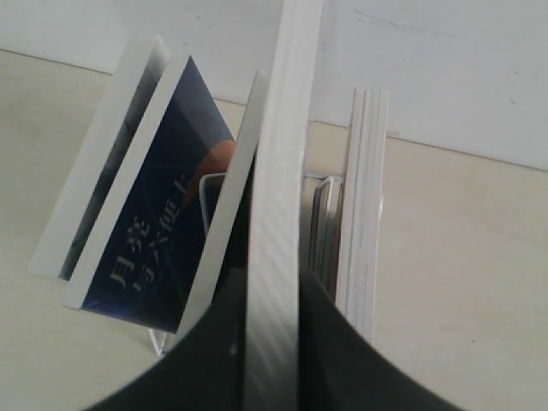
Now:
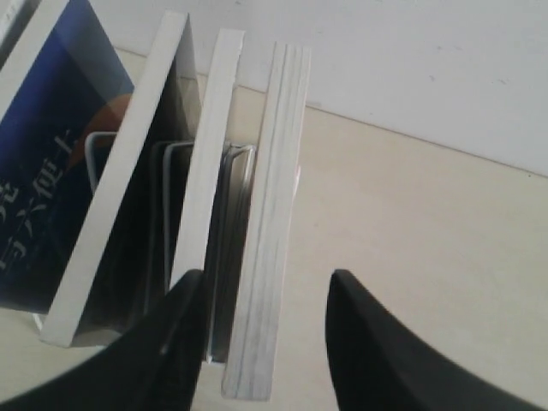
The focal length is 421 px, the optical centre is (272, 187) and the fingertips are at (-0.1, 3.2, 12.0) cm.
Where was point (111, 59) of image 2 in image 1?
[213, 112]
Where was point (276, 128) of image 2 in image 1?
[361, 163]
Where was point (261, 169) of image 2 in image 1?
[348, 201]
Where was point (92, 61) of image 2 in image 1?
[200, 116]
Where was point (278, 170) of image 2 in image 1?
[364, 201]
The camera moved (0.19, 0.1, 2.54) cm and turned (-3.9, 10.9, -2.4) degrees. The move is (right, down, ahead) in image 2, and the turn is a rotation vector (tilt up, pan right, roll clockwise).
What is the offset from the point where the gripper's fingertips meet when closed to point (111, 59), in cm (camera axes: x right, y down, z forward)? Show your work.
Same point in image 1: (213, 112)
Lens distortion: small, but the point shifts too little to triangulate reliably
Depth by eye ≈ 23.9 cm
Right of the camera ≈ -9.0 cm
Down from the camera ≈ -7.2 cm
From the fingertips = (right, down, depth) - fingertips = (-9.0, -7.2, 23.9) - (-0.1, 3.2, 12.0) = (-8.9, -10.4, 11.9) cm
Is that point where the fingertips would close? no
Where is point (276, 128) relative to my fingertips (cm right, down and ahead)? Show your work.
Same point in image 1: (361, 163)
Lens distortion: small
With the camera's turn undone = (361, 163) rotated by (3.9, -10.9, 2.4) degrees = (281, 137)
Parallax in y = 137 - 128 = 9 px, too small to triangulate
Depth by eye ≈ 17.1 cm
Right of the camera = (x - centre x) × depth / focal length = (276 - 272) × 17.1 / 421 = 0.2 cm
Down from the camera = (y - centre y) × depth / focal length = (128 - 187) × 17.1 / 421 = -2.4 cm
From the fingertips = (right, down, depth) - fingertips = (0.2, -2.4, 17.1) - (-0.1, 3.2, 12.0) = (0.3, -5.6, 5.1) cm
Is that point where the fingertips would close? no
